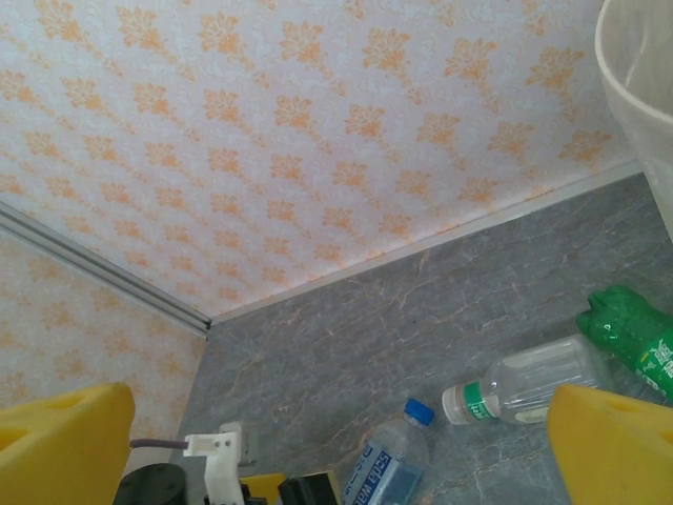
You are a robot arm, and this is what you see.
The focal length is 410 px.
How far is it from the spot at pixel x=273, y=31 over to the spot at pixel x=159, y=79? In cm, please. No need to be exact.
17 centimetres

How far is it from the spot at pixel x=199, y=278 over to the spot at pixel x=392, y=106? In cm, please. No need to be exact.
56 centimetres

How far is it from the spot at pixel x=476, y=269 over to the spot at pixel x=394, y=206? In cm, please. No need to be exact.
16 centimetres

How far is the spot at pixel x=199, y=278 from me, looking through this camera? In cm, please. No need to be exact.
87 centimetres

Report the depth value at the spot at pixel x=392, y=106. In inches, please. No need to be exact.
20 inches

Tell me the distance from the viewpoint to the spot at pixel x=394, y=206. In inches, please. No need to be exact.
25 inches

